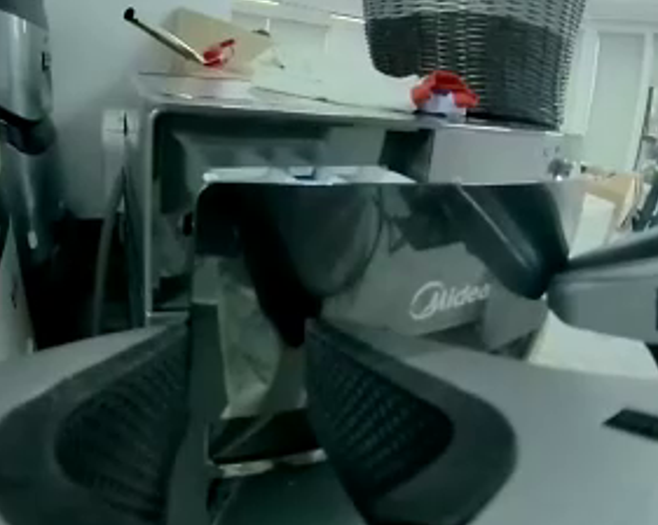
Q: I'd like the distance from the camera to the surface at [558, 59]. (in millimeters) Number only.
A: 434
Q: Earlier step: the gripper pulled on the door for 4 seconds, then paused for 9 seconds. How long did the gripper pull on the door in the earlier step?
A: It pulled on the door for 4 seconds.
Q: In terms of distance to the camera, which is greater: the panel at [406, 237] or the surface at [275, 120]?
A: surface at [275, 120]
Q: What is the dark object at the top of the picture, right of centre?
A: A woven basket
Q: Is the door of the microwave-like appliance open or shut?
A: Open
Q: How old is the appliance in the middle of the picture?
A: Can't tell from the photo
